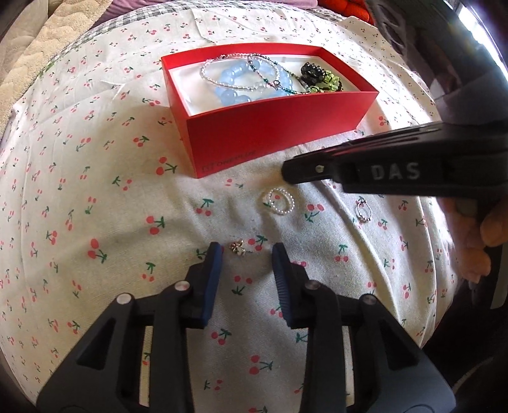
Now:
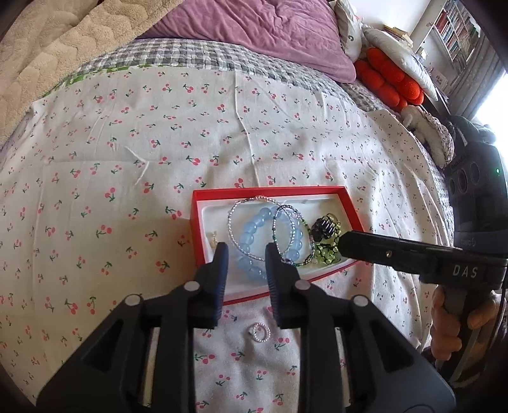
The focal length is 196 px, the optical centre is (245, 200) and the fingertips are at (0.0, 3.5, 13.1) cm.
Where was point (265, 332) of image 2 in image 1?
[286, 200]
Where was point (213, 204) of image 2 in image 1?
[186, 68]
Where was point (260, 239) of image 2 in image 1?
[242, 81]
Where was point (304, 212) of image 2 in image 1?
[286, 67]
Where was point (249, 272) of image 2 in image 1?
[236, 103]
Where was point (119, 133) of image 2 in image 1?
[93, 75]
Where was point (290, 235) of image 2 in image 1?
[274, 73]
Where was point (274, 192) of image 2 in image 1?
[245, 48]
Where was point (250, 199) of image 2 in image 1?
[223, 57]
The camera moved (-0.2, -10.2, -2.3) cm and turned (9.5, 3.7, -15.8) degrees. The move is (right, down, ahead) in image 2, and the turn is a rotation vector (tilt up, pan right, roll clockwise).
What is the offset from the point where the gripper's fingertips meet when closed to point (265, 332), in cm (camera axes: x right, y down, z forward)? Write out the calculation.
Match in image 1: (286, 200)
Lens distortion: too large to triangulate
Estimated depth ≈ 16.3 cm
Right of the camera ≈ 2.0 cm
Down from the camera ≈ 13.2 cm
From the fingertips = (right, down, depth) − fingertips = (2.0, 13.2, 16.3) − (0.0, 3.5, 13.1) = (2.0, 9.7, 3.2) cm
If I closed now, would that point be between the fingertips? no
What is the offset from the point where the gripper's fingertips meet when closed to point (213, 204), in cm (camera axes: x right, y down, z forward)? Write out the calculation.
Match in image 1: (186, 68)
Lens distortion: too large to triangulate
Estimated depth ≈ 16.9 cm
Right of the camera = (x − centre x) × depth ÷ focal length = (213 − 245) × 16.9 ÷ 196 = -2.8 cm
Down from the camera = (y − centre y) × depth ÷ focal length = (204 − 200) × 16.9 ÷ 196 = 0.3 cm
From the fingertips = (right, down, depth) − fingertips = (-2.8, 0.3, 16.9) − (0.0, 3.5, 13.1) = (-2.8, -3.2, 3.8) cm
If I closed now, would that point be between the fingertips? no
